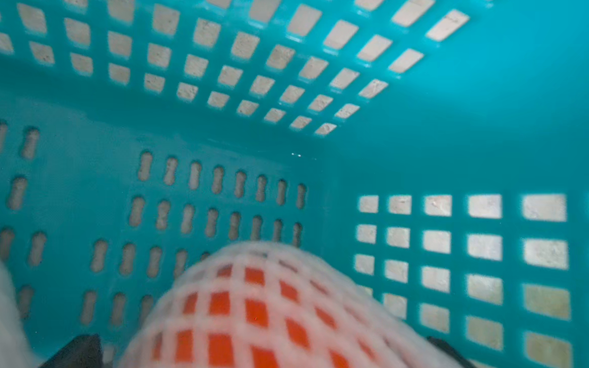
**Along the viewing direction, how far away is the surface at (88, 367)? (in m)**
I'd say 0.083 metres.

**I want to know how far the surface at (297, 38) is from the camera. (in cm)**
Looks like 8.7 centimetres.

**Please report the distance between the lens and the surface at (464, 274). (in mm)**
105 millimetres from the camera.

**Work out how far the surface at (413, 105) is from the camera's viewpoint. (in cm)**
I'd say 10.7 centimetres.

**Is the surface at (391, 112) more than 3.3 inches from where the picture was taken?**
Yes

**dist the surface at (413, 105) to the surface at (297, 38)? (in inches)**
It comes to 1.7 inches.

